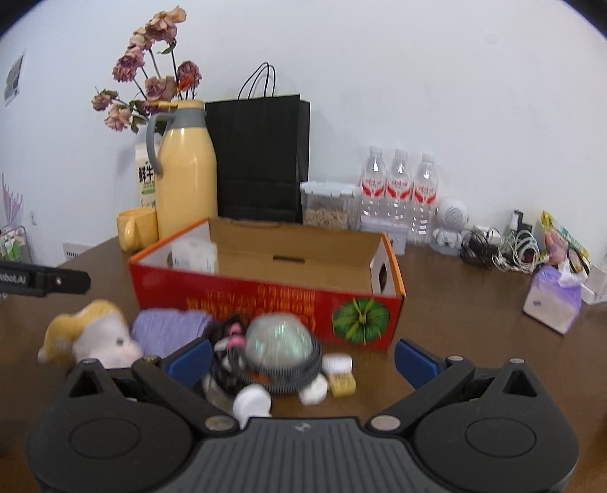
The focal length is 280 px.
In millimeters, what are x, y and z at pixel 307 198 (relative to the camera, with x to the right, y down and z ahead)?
(6, -162, 592)

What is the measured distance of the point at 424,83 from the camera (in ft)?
1.751

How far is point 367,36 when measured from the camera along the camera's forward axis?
1.673 feet

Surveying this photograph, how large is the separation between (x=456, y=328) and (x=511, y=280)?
0.987ft

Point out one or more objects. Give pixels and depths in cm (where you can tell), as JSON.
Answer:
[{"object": "small yellow block", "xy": [343, 383], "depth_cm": 24.0}, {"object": "nut container", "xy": [328, 205], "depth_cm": 58.1}, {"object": "iridescent dome", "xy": [279, 334], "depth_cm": 23.7}, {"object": "tissue pack", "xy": [554, 303]}]

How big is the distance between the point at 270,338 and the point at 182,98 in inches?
24.21

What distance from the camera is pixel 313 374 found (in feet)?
0.778

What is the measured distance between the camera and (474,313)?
37.5 cm

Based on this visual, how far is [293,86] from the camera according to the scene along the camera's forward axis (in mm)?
610

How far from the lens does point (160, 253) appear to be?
373 millimetres

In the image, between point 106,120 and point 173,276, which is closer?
point 173,276

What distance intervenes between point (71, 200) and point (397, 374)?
1.404 metres

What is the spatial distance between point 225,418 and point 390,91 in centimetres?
73.5

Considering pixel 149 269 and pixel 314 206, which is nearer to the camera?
pixel 149 269

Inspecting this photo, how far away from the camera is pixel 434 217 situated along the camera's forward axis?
2.079 feet

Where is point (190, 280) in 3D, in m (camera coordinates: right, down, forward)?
(-0.127, 0.008, 0.298)

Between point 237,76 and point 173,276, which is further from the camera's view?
point 237,76

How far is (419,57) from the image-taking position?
505 mm
